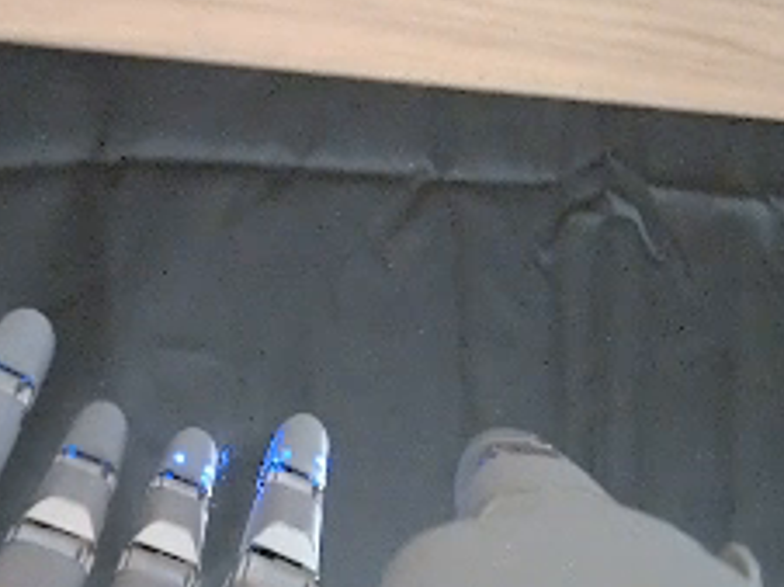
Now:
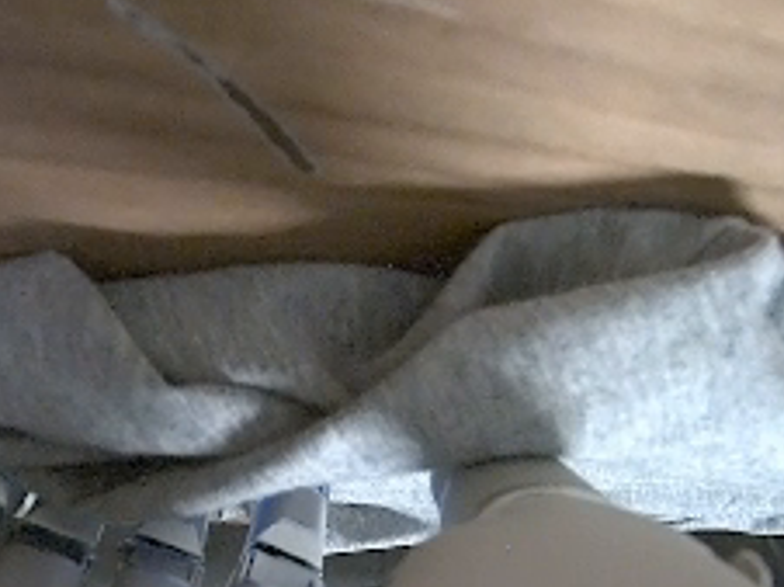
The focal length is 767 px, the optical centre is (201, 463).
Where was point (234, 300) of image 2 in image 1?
out of view
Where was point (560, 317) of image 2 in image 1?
out of view
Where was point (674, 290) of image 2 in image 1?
out of view
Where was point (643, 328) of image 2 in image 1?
out of view
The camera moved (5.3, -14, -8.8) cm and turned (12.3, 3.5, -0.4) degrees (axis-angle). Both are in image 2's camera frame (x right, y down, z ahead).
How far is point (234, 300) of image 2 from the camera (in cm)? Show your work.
Match in image 1: out of view, so can't triangulate
Depth ≈ 10.7 cm
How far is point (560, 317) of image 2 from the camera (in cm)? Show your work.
Match in image 1: out of view, so can't triangulate
Depth ≈ 9.6 cm
